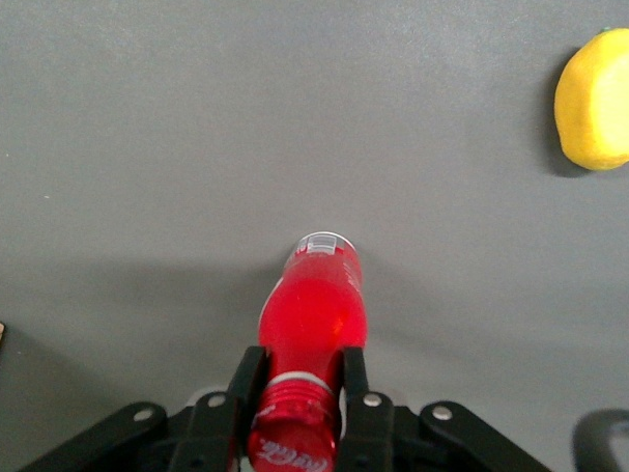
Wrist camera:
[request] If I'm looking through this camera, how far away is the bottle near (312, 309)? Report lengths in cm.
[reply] 15.5 cm
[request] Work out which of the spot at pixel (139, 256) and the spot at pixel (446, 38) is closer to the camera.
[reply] the spot at pixel (446, 38)
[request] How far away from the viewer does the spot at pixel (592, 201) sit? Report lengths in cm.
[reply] 27.6 cm
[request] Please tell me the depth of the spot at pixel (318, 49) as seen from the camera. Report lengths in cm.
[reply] 26.2 cm
